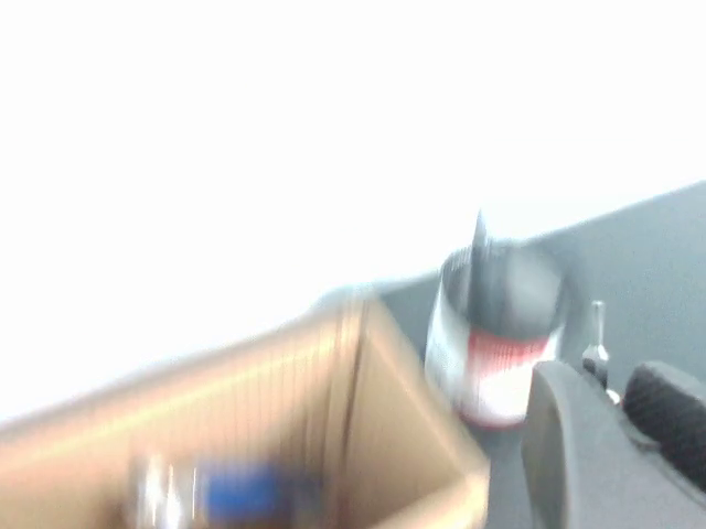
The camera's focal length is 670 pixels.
How much distance separates the camera from the spot at pixel (510, 332)? (Unit: inches)
approx. 17.4 in

What's the length of the vector from the spot at pixel (381, 175) to the spot at pixel (451, 237)? (Unit: inches)
approx. 4.7 in

The spot at pixel (451, 237) and the spot at pixel (417, 107): which is further from the camera?
the spot at pixel (451, 237)

